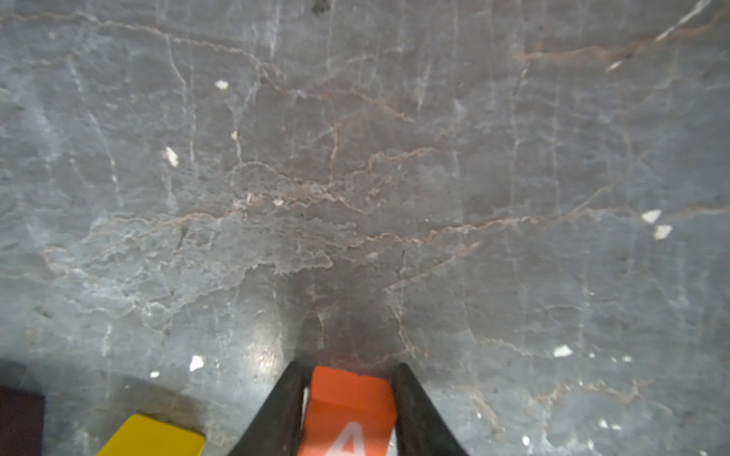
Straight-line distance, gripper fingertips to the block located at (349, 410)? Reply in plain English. 1.5cm away.
